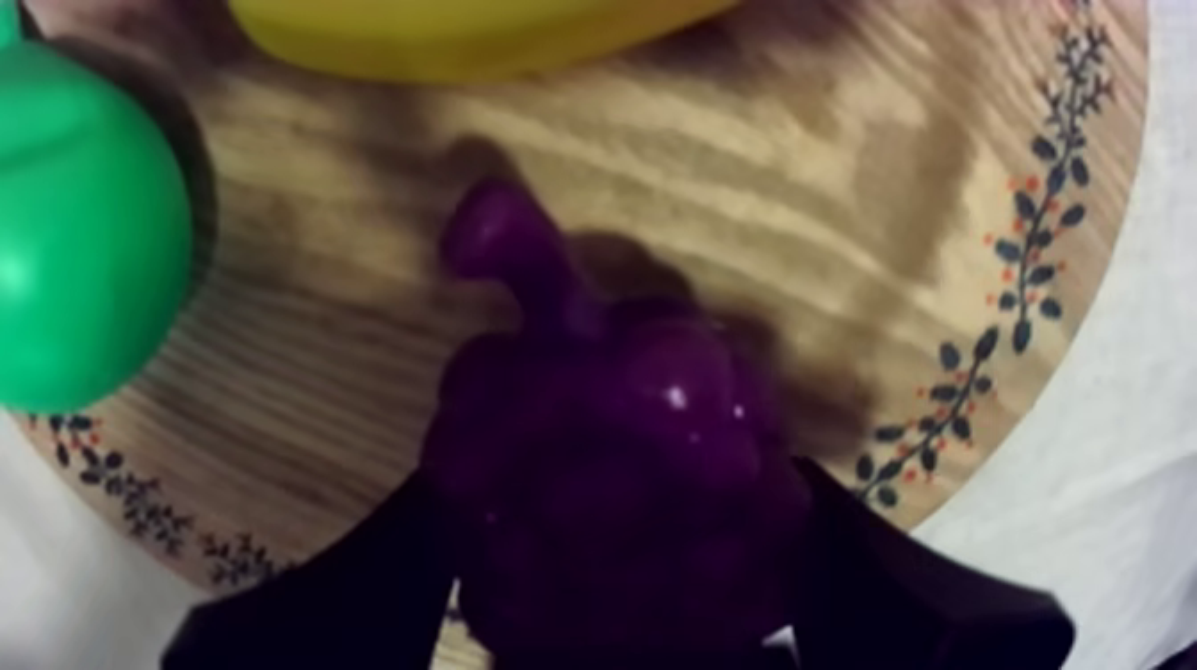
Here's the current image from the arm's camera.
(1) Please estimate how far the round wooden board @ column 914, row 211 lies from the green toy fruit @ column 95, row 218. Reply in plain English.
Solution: The real-world distance between the round wooden board @ column 914, row 211 and the green toy fruit @ column 95, row 218 is approximately 161 millimetres.
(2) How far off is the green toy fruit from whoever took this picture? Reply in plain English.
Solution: The camera is separated from the green toy fruit by 90 millimetres.
